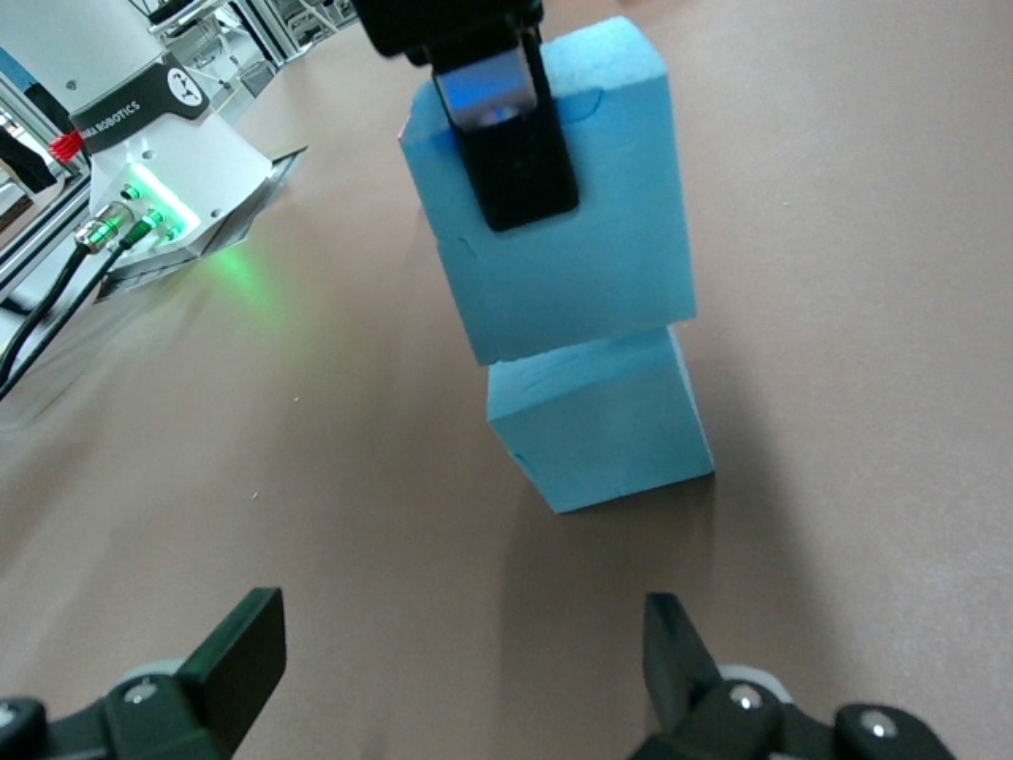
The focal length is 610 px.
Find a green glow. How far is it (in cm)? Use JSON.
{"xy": [143, 173], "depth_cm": 59.5}
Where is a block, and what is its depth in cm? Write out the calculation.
Position in the image: (595, 418)
Endpoints: (505, 445), (693, 394)
Size in pixels = sqrt((693 - 505)^2 + (445 - 394)^2) = 195 px
True size: about 6.4 cm
Depth = focal length * true size / size in pixels = 610 * 6.4 / 195 = 20.0 cm
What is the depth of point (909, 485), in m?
0.19
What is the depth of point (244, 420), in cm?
38.5
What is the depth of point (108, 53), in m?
0.54
